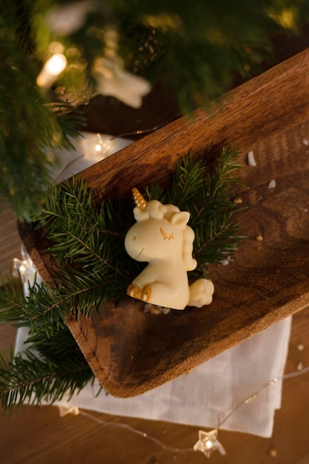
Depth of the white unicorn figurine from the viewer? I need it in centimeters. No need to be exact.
The camera is 36 cm from the white unicorn figurine.
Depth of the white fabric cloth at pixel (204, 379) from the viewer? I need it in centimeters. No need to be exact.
The camera is 46 cm from the white fabric cloth at pixel (204, 379).
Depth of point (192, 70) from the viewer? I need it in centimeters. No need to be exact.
The camera is 26 cm from point (192, 70).
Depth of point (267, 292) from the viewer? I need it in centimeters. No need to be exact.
The camera is 40 cm from point (267, 292).
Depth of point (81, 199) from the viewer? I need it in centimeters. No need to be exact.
The camera is 36 cm from point (81, 199).
